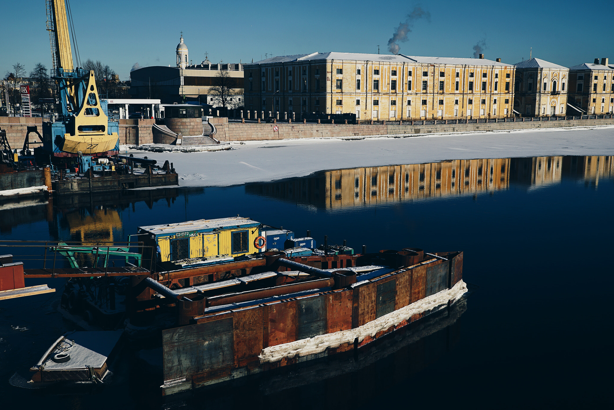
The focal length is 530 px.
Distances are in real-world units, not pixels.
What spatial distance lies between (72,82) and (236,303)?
44.2 m

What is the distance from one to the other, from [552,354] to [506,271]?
8.55 m

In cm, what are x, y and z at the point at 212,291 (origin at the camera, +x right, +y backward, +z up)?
(-375, -2103, -343)

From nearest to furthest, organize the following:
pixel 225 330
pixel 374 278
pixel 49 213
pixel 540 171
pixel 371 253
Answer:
pixel 225 330 < pixel 374 278 < pixel 371 253 < pixel 49 213 < pixel 540 171

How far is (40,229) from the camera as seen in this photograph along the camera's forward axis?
119 feet

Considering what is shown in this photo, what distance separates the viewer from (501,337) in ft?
66.9

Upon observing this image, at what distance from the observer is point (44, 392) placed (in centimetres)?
1639

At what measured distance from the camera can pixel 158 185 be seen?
168ft

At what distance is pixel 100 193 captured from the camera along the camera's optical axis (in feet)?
162

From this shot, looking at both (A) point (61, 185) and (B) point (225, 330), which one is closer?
(B) point (225, 330)

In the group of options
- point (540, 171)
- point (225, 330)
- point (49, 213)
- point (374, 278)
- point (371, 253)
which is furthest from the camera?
point (540, 171)

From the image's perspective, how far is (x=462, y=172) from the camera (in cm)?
6169

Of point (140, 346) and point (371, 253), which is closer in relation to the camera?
point (140, 346)

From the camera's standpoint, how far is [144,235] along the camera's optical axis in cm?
2336

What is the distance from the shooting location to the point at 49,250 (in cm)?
2773

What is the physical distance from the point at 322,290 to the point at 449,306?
21.3ft

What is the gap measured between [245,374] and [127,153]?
57673 mm

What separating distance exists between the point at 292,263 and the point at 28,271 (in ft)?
31.6

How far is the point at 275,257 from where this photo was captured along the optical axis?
2245cm

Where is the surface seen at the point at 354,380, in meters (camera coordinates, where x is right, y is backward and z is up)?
(1.59, -17.91, -5.91)

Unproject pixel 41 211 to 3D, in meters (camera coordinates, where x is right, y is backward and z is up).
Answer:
(-21.09, -42.34, -0.54)

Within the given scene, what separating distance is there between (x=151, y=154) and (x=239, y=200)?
2961 cm
